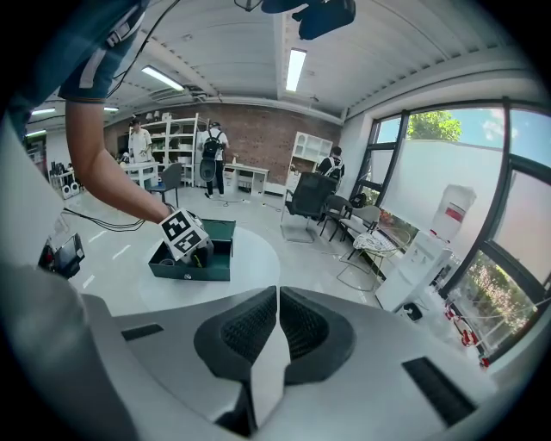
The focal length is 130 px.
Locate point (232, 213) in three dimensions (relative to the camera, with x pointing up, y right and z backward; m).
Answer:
(0.175, -0.995, -2.874)

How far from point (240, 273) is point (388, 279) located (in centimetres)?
164.4

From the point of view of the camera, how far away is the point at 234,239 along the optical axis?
23.82 inches

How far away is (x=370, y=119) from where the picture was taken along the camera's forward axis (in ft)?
8.31

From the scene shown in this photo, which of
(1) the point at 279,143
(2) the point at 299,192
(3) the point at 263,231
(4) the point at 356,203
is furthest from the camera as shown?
(1) the point at 279,143

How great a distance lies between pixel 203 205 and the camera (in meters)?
3.00

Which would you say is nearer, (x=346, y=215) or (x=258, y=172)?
(x=346, y=215)

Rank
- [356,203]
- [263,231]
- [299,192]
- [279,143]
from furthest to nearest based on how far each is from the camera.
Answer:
[279,143]
[356,203]
[263,231]
[299,192]

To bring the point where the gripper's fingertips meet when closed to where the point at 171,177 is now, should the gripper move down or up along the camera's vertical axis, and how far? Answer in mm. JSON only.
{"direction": "up", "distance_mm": 896}

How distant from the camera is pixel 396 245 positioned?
179.5 cm

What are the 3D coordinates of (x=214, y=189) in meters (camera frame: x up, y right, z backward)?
(1.045, -2.055, -4.096)

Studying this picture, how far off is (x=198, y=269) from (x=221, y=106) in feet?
17.94

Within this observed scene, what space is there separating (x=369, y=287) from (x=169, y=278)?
2.06m

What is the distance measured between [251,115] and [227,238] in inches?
191.62

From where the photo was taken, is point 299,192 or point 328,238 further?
point 328,238

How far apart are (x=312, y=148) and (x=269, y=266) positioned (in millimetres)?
4630

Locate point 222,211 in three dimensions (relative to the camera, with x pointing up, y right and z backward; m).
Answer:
(0.217, -1.222, -2.864)

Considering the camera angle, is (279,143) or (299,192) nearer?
(299,192)

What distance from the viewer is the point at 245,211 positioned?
3.08 meters

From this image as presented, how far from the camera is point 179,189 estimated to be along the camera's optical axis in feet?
12.48

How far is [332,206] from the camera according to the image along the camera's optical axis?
2754 mm

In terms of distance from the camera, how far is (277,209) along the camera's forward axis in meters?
3.50

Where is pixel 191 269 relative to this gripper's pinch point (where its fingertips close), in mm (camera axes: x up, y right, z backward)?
(-100, -260, -250)

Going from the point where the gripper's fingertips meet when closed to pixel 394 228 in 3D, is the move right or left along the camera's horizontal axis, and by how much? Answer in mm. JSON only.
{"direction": "right", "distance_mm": 2273}

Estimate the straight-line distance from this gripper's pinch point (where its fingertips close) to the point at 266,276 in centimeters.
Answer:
37.3

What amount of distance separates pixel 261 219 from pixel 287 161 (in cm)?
265.8

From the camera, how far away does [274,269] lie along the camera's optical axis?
0.48m
